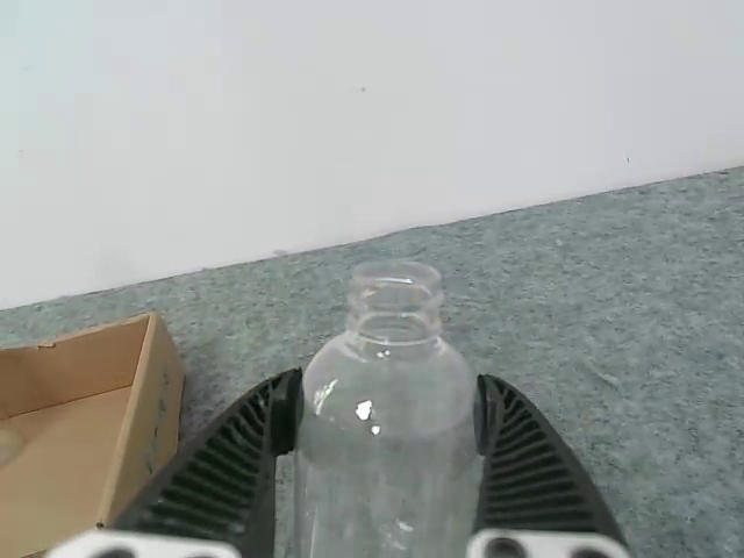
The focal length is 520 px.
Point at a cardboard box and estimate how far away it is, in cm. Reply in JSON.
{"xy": [91, 398], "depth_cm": 34.6}
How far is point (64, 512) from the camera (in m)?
0.276
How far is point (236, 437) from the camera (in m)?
0.100
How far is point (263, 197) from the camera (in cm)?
44.9
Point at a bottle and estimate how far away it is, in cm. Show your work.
Location: (384, 436)
Edge pixels: (301, 409), (476, 409)
Apparent size = 476 - 301 = 175 px
Actual size ≈ 4.0 cm
Distance from the camera = focal length * actual size / apparent size = 520 * 4.0 / 175 = 11.9 cm
